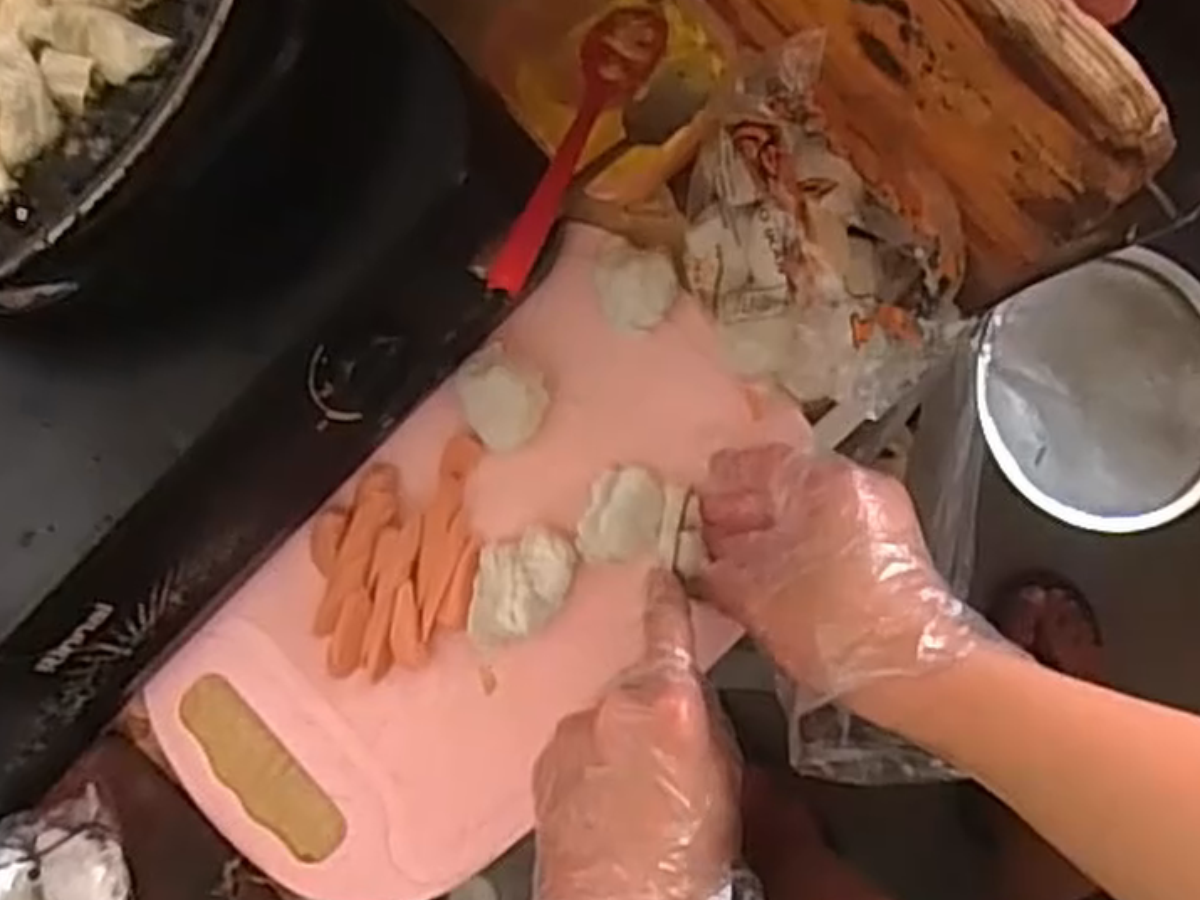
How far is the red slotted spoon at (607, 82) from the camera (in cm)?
52.0
